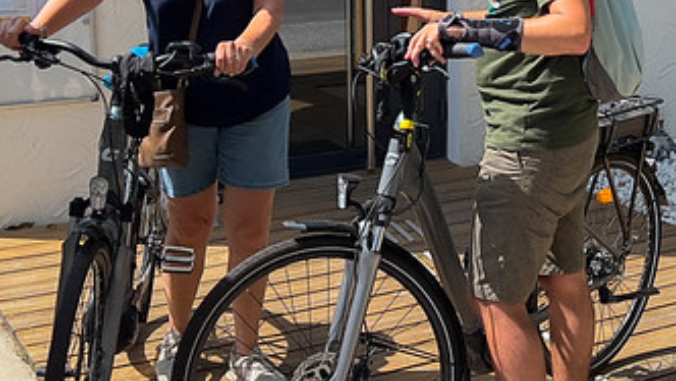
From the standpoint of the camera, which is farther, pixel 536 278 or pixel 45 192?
pixel 45 192

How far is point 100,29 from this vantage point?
549cm

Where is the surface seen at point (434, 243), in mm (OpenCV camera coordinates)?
(255, 138, 3160)

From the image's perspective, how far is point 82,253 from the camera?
288 centimetres

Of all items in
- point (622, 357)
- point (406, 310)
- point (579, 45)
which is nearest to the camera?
point (579, 45)

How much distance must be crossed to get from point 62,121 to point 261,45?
2508 mm

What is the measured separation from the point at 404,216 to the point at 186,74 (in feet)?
2.49

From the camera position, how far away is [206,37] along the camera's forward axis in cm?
341

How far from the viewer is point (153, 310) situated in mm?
4540

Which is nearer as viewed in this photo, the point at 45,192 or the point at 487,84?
the point at 487,84

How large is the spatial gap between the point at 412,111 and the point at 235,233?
0.83 m

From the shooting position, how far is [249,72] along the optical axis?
348cm

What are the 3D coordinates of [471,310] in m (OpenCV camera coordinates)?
(0.36, 0.32, 3.21)

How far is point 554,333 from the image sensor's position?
325cm

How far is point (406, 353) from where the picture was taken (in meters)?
3.34

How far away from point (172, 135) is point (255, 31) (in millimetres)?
384

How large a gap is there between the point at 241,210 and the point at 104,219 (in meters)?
0.71

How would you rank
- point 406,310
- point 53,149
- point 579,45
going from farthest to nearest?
point 53,149 > point 406,310 > point 579,45

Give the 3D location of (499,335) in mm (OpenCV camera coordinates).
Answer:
(410, 365, 3051)

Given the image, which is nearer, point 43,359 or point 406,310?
point 406,310

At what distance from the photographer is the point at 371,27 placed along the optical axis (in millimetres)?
6073

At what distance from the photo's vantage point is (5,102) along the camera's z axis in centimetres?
534

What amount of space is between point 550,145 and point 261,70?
0.99 m
